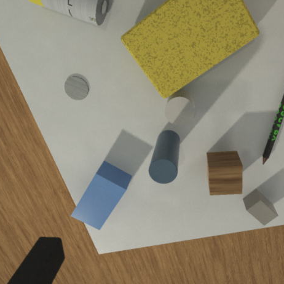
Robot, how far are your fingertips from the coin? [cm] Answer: 23.2 centimeters
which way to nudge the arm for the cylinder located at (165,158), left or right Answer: Left
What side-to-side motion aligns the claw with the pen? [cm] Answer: 10.4 centimeters right
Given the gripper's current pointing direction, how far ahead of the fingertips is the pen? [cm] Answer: 19.4 centimeters
